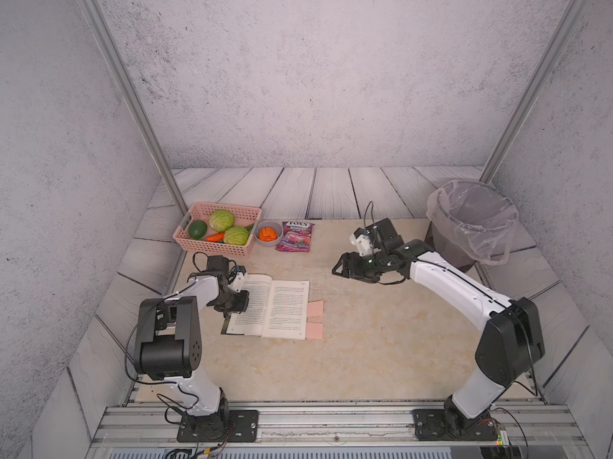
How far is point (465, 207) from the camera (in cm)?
102.5
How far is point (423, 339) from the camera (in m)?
0.903
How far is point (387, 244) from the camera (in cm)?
67.0
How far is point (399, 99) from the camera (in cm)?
89.7
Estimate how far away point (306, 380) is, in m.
0.824
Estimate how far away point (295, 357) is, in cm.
87.0
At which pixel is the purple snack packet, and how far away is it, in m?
(295, 236), 1.148 m
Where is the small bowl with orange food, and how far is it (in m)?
(267, 233), 1.102 m
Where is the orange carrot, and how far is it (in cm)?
(217, 237), 113.1 cm
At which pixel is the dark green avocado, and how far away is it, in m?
(197, 228), 1.158 m
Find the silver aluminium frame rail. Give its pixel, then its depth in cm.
(283, 424), 75.9 cm
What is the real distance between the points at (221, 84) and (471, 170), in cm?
92.2
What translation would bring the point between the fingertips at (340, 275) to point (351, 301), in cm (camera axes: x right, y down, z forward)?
5.3, 10.8, 14.6
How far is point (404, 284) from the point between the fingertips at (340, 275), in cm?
20.1
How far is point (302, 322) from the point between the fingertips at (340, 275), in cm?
21.2
